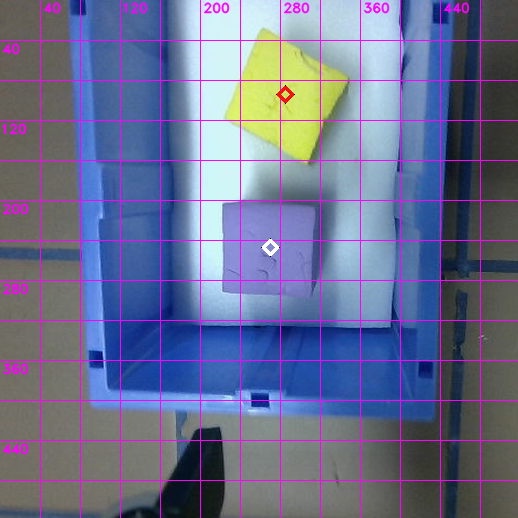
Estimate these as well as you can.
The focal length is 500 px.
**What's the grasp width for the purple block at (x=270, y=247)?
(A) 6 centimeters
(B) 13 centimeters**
(A) 6 centimeters

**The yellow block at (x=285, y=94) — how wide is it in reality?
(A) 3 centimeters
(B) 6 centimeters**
(B) 6 centimeters

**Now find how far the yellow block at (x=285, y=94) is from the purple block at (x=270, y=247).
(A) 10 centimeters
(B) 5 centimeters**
(A) 10 centimeters

